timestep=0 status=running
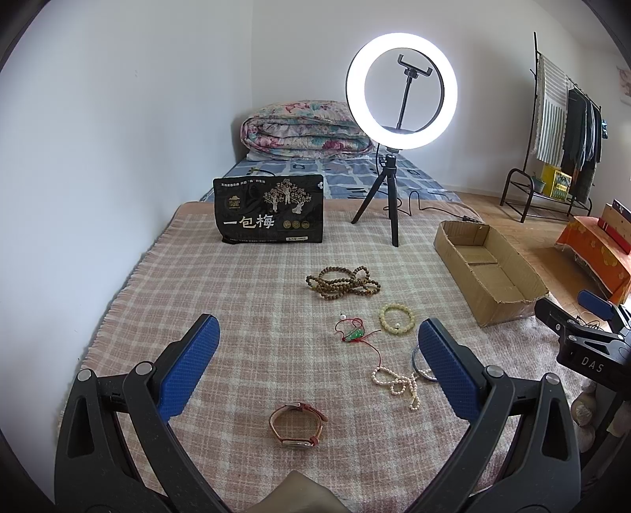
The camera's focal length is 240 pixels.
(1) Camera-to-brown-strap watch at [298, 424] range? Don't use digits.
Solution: twenty-two centimetres
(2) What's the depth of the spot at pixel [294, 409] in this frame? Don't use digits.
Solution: twenty-four centimetres
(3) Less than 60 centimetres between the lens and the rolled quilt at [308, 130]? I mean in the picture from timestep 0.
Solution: no
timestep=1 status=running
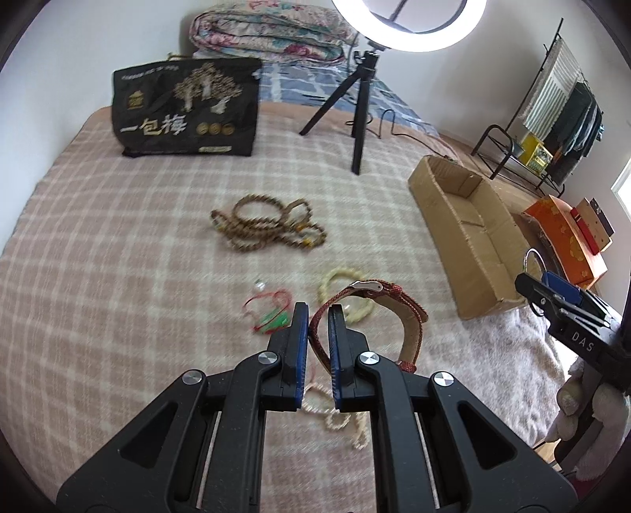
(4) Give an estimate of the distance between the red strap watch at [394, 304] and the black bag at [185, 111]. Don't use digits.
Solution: thirty-five centimetres
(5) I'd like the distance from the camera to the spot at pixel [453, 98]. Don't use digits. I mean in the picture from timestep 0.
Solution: thirty-nine centimetres
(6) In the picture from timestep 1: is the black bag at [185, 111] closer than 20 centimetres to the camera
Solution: no
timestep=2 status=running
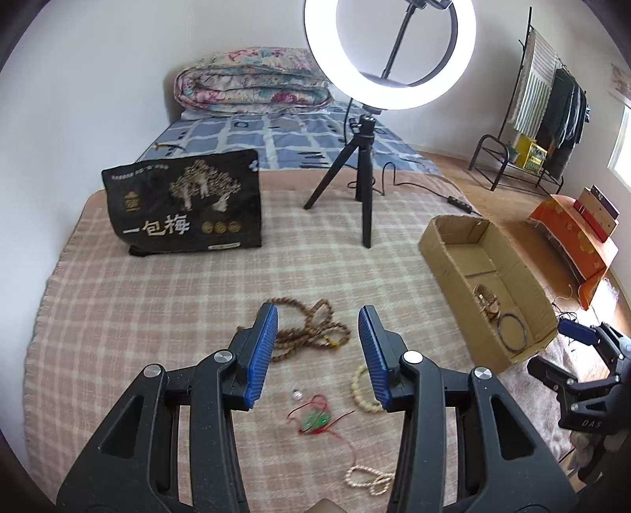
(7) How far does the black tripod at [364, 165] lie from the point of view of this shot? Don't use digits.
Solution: thirty-four centimetres
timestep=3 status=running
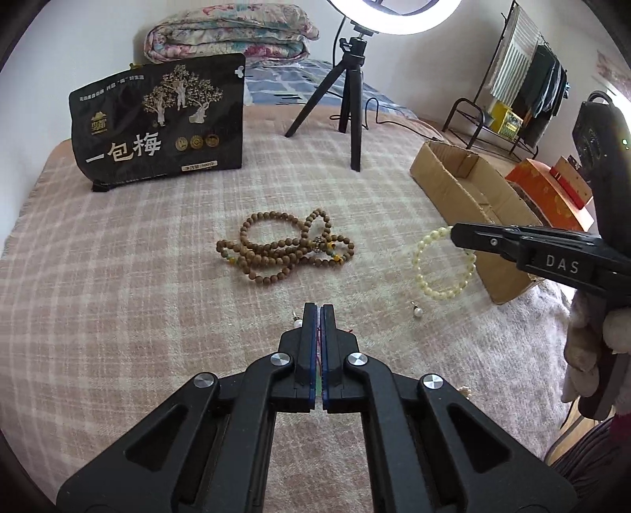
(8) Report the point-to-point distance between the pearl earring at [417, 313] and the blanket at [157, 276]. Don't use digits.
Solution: twenty-four centimetres
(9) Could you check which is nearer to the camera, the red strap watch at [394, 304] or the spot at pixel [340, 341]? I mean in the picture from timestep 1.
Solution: the spot at pixel [340, 341]
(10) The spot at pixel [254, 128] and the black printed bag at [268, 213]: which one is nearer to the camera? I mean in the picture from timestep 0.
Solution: the black printed bag at [268, 213]
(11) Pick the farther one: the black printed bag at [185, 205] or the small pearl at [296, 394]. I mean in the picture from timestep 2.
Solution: the black printed bag
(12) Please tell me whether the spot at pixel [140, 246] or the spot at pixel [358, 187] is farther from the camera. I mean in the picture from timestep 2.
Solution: the spot at pixel [358, 187]
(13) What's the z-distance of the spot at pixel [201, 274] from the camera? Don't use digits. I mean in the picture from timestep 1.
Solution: twenty-one centimetres
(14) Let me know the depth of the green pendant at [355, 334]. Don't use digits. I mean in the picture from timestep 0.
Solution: thirty-three centimetres
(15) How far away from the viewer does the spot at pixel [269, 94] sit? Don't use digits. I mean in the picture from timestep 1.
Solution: fifty-five centimetres
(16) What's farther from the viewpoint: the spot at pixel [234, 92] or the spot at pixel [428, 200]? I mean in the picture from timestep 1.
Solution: the spot at pixel [428, 200]
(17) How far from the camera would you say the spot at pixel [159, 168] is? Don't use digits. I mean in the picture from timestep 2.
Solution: twenty-five centimetres
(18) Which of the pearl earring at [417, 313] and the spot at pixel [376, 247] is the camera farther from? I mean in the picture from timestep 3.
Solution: the spot at pixel [376, 247]
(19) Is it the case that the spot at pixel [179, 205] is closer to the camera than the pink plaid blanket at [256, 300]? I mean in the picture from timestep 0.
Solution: no
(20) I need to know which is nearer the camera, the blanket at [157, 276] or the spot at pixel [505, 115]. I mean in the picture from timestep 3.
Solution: the blanket at [157, 276]
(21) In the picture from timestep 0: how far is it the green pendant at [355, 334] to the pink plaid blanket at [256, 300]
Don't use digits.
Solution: seventeen centimetres
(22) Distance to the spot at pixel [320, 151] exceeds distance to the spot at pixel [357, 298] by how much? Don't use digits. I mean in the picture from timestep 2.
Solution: thirty-seven centimetres
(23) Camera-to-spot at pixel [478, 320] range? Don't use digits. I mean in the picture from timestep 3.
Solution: twenty-one centimetres
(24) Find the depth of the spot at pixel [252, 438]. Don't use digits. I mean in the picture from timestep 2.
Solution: eighteen centimetres
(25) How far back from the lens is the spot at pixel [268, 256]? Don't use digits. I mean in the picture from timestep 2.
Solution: thirty-five centimetres
